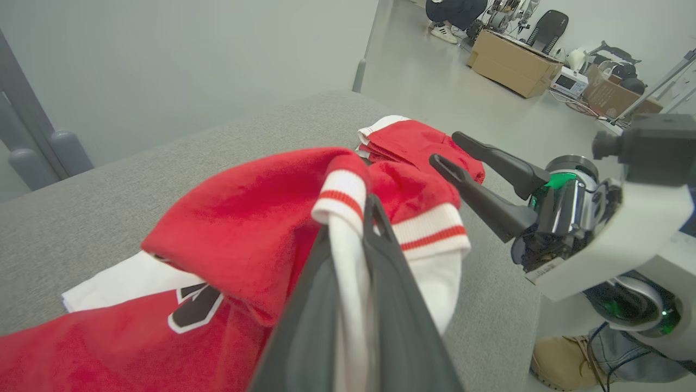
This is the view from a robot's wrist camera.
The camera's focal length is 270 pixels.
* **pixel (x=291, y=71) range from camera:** 32.7 inches.
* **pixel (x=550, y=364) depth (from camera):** 22.5 inches.
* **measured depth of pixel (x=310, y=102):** 20.2 inches.
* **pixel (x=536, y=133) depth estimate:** 75.8 inches.
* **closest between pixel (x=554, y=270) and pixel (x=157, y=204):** Pixel (x=554, y=270).
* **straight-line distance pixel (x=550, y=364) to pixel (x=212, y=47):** 41.5 inches.
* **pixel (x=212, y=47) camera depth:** 23.5 inches.
